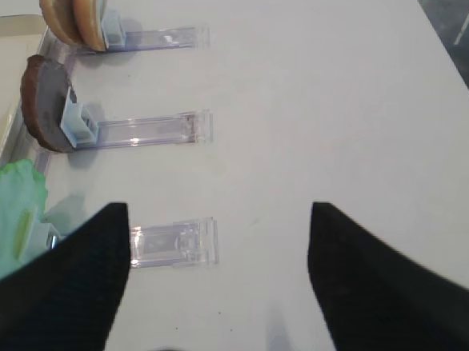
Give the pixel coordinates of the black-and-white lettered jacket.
I'd need a view that shows the black-and-white lettered jacket, and this one doesn't.
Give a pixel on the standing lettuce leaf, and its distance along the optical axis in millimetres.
(x=6, y=222), 270 mm
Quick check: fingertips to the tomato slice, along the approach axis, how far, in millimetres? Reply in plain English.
The camera can't see the tomato slice from here.
